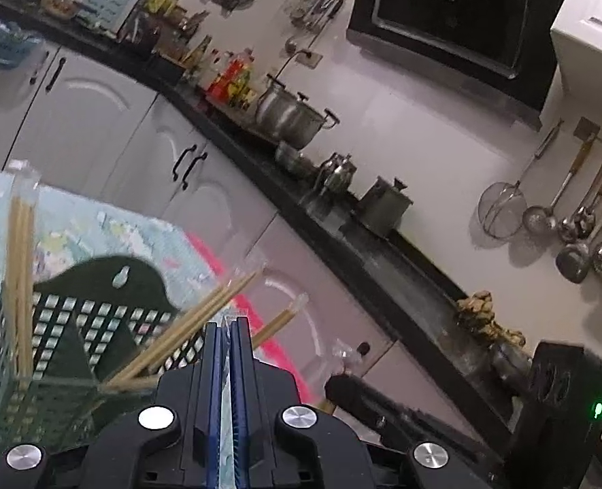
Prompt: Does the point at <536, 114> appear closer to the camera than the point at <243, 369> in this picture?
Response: no

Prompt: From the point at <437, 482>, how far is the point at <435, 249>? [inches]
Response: roughly 49.3 in

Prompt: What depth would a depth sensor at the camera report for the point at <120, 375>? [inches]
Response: roughly 10.8 in

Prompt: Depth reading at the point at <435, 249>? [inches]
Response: roughly 49.2 in

